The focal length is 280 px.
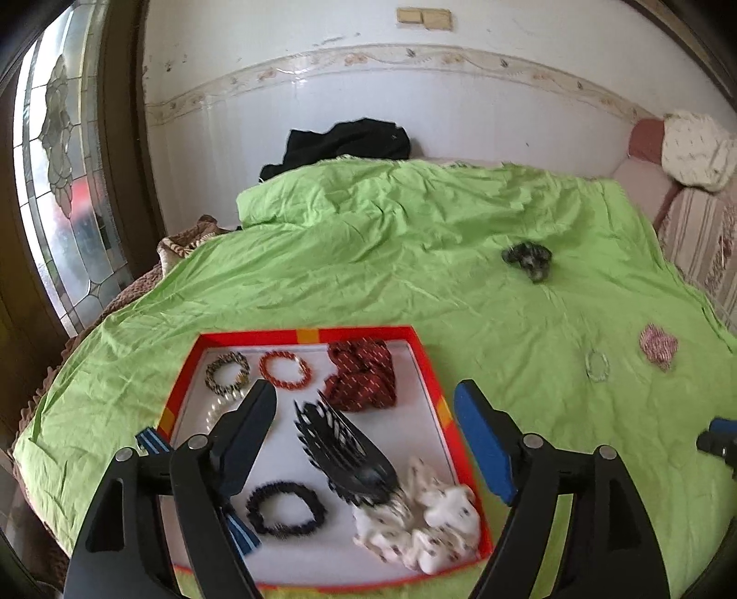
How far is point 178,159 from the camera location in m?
0.827

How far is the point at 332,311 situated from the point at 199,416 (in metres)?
0.233

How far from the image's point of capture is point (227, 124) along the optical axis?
0.759 m

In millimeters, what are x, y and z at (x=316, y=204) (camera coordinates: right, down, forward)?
(-114, -232, 600)

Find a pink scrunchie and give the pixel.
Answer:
[658, 346]

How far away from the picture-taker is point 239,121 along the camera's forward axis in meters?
0.753

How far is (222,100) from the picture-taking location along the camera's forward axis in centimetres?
70.5

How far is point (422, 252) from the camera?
561 mm

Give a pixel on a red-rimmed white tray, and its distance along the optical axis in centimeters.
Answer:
(430,396), 26.9 centimeters

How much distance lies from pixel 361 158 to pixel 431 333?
1.654 feet

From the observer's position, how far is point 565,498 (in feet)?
0.510

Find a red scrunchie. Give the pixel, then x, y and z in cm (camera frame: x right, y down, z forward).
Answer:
(362, 373), at (-0.4, 6.4, 26.8)

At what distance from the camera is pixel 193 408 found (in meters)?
0.243

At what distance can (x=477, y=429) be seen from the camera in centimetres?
8.6

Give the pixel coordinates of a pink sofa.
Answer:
[691,221]

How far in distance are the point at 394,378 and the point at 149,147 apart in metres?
1.195

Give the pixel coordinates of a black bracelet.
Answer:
[286, 507]

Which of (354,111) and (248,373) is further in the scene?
(354,111)

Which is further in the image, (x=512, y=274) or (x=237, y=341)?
(x=512, y=274)

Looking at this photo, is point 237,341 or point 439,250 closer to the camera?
point 237,341

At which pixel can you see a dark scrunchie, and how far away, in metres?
[528,257], 0.455 metres

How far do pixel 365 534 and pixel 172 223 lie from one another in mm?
1247

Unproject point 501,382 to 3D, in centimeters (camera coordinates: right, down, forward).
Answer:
(15.1, 8.3, 28.4)
